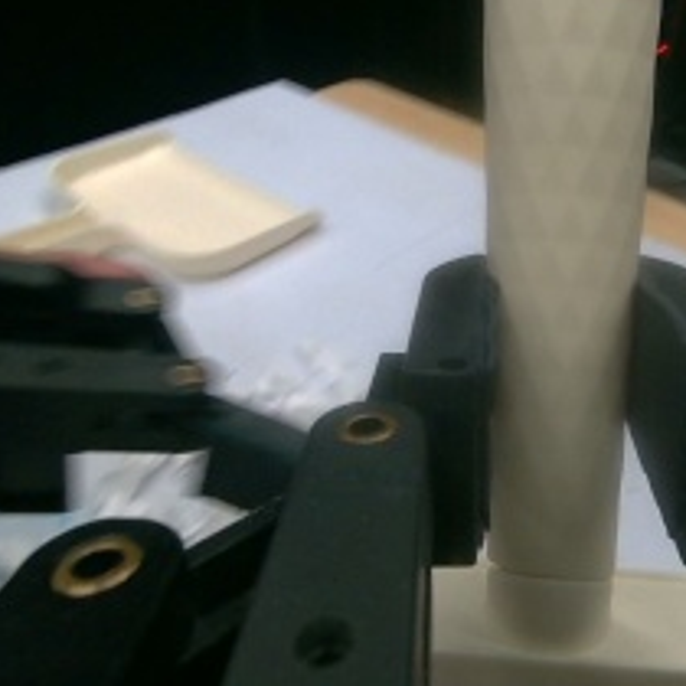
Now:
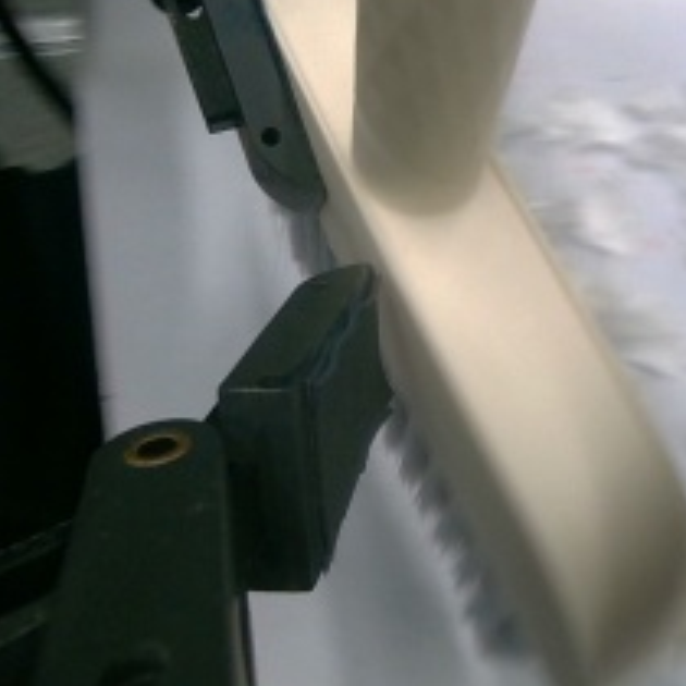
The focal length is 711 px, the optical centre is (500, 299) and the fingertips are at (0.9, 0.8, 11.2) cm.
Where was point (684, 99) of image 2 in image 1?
[299, 365]
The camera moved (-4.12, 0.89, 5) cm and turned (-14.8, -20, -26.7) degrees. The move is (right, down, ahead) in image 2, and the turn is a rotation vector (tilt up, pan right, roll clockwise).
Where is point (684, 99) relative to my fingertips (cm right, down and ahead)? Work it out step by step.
Same point in image 1: (299, 365)
Lens distortion: small
Corrected for the turn = (299, 365) rotated by (14.8, 20, 26.7) degrees = (578, 146)
Parallax in x = 578 - 684 = -106 px
Pixels from centre = 578 - 500 = 78 px
Depth = (focal length * move right - pixels from centre * move ahead) / parallax = (711 * (-4.12) - 78 * 5) / (-106) = (-2929.32 - 390) / (-106) = -3319.32 / (-106) = 31.3 cm
Right of the camera = (x - centre x) * depth / focal length = (684 - 500) * 31.3 / 711 = 8.1 cm
Down from the camera = (y - centre y) * depth / focal length = (99 - 299) * 31.3 / 711 = -8.8 cm
From the fingertips = (right, down, depth) - fingertips = (8.1, -8.8, 31.3) - (0.9, 0.8, 11.2) = (7.2, -9.6, 20.1) cm
Would the fingertips close on that exact spot? no
